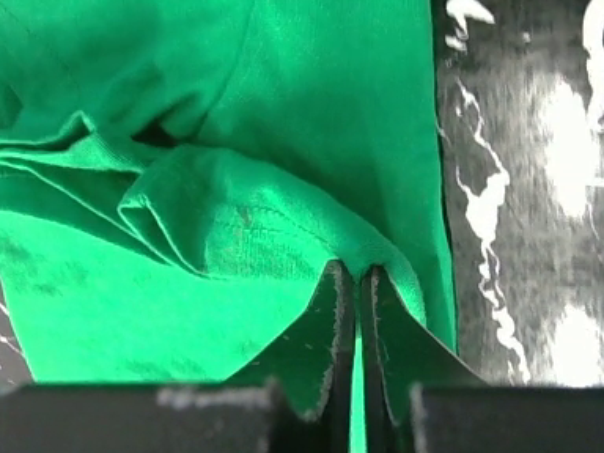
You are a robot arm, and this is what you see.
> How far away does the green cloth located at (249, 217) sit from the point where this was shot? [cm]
20.3 centimeters
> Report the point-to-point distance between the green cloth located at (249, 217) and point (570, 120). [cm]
10.5 centimeters
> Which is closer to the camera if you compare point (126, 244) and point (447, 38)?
point (447, 38)
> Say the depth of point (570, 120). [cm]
17.9 centimeters
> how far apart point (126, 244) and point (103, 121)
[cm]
4.5 centimeters
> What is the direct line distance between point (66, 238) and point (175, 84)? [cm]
10.1 centimeters
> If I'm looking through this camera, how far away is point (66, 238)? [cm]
27.4 centimeters
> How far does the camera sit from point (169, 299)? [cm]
27.3 centimeters
